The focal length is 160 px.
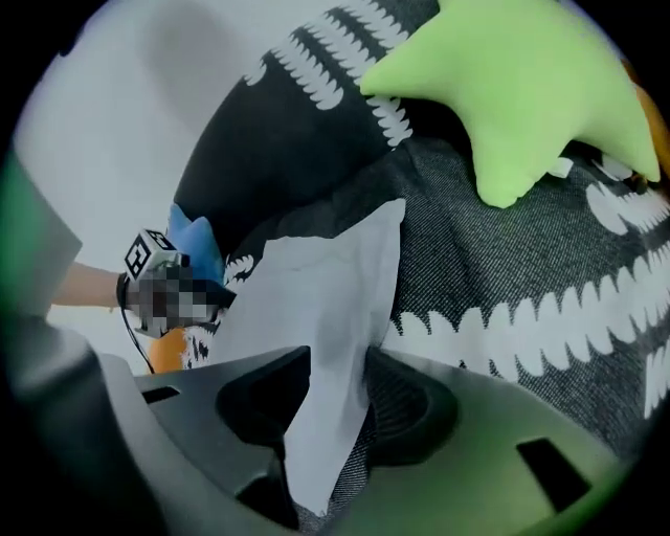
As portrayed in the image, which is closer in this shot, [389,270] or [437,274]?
[437,274]

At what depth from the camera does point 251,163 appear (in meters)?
0.26

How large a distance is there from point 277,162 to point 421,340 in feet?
1.13

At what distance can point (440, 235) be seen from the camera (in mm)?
119

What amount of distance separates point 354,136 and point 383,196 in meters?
0.14

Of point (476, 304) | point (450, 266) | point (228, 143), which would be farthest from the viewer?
point (228, 143)

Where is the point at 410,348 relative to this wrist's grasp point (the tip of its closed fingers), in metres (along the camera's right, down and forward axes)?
(0.066, 0.008, 0.001)

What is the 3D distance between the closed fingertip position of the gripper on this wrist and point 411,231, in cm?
11.9

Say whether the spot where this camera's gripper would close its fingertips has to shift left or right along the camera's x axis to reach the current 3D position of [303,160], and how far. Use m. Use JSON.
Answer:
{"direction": "left", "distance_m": 0.048}

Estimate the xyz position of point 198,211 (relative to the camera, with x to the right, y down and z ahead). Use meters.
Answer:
(-0.389, -0.163, 0.363)

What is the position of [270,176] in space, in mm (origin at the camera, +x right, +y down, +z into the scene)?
(-127, -186, 283)

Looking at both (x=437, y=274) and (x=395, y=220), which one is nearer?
(x=437, y=274)

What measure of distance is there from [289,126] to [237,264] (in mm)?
324

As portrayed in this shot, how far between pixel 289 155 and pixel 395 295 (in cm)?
29.3

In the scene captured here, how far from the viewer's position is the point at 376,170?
21.8 cm

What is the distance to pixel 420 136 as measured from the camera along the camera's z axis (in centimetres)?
18.9

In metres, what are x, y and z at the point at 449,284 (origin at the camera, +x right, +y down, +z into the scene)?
(0.083, 0.011, 0.099)

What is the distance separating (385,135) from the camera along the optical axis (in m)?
0.21

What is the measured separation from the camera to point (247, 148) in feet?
0.79

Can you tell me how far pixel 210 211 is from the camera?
14.13 inches

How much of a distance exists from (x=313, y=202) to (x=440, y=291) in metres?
0.28

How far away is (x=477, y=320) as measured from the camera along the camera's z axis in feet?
0.25

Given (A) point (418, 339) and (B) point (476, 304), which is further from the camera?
(A) point (418, 339)

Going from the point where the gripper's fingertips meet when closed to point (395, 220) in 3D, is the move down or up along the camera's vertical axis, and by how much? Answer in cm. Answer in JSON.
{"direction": "up", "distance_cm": 9.9}

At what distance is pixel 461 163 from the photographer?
0.14 meters

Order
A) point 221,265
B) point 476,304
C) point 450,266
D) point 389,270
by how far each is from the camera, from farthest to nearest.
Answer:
point 221,265 > point 389,270 > point 450,266 > point 476,304

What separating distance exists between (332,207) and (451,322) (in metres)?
0.24
